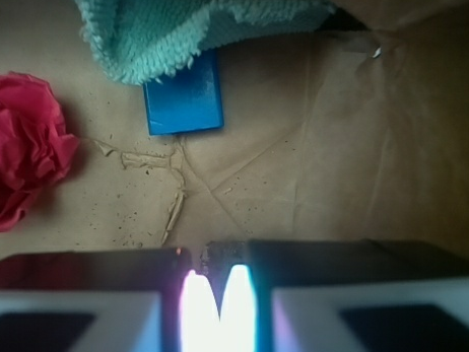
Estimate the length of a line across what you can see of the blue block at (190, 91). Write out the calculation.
Physical size ≈ 3.0 cm
Edge pixels: (144, 98), (220, 88)
Size in pixels = √((220 - 144)² + (98 - 88)²) = 77 px
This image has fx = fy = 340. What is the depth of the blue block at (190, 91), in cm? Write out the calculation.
Depth = focal length · physical size / size in pixels = 340 · 3.0 / 77 = 13.2 cm
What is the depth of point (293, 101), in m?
0.151
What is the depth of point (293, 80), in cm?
15.1
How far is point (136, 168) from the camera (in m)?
0.156
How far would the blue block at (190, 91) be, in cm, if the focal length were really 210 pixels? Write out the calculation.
Depth = focal length · physical size / size in pixels = 210 · 3.0 / 77 = 8.2 cm
